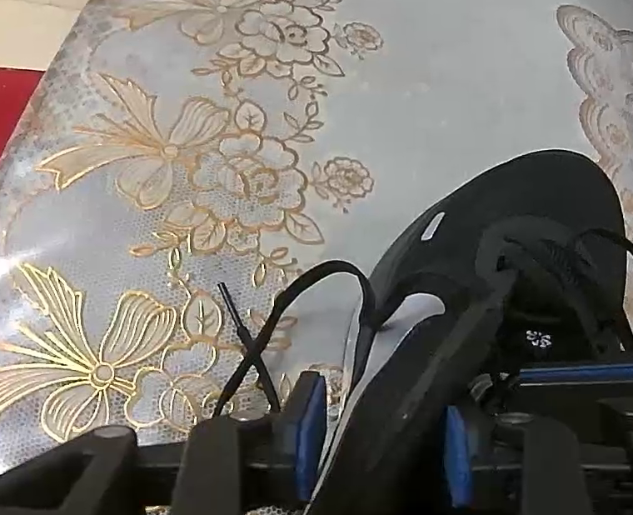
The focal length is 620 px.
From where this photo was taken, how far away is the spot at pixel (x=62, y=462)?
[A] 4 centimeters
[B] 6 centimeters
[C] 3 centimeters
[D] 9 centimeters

[D] 9 centimeters

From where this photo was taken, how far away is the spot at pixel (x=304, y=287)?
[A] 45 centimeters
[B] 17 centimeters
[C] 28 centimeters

[C] 28 centimeters

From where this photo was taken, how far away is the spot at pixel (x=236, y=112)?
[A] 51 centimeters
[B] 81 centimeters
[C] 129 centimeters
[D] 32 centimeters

[D] 32 centimeters

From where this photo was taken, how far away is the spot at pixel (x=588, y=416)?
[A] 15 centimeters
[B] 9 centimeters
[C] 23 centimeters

[A] 15 centimeters

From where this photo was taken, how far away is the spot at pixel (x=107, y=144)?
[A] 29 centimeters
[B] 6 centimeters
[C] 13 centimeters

[A] 29 centimeters

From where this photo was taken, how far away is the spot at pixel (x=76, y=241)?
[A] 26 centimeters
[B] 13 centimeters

[A] 26 centimeters

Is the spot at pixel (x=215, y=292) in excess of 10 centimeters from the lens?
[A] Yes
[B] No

[A] Yes

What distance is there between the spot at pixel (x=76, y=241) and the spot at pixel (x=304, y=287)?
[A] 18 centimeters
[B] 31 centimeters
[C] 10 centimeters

[C] 10 centimeters

